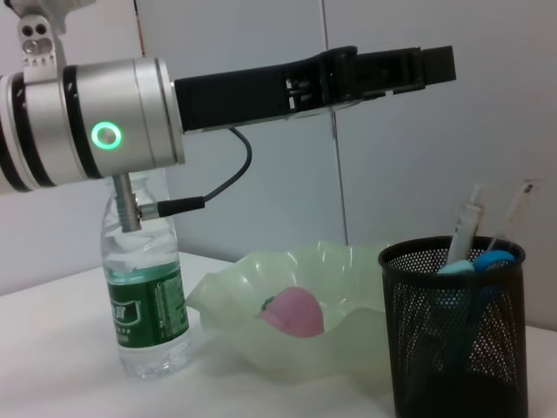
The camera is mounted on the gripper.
measured distance the pale green fruit plate seen at x=261, y=353 to the pink peach seen at x=293, y=310 ... 0.05 m
spatial distance the point at x=330, y=149 to the point at x=14, y=373 ... 0.37 m
the pale green fruit plate seen at x=261, y=353 depth estimate ... 0.39 m
camera-to-pink peach seen at x=293, y=310 distance ... 0.42 m
camera-to-point at x=398, y=249 distance ... 0.35 m
the point at x=241, y=161 depth (from camera) ... 0.70 m
direct distance the point at x=154, y=200–the point at x=398, y=249 ... 0.20 m
